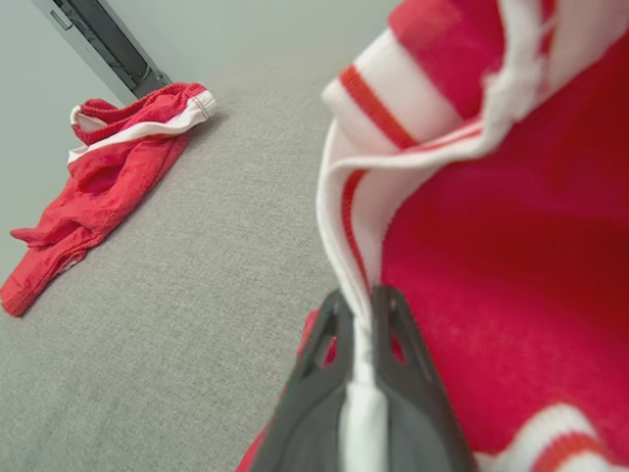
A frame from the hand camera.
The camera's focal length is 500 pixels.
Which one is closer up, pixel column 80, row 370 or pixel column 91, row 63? Pixel column 80, row 370
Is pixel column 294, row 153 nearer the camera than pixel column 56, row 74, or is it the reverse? Pixel column 294, row 153
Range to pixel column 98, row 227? Approximately 16.5 inches
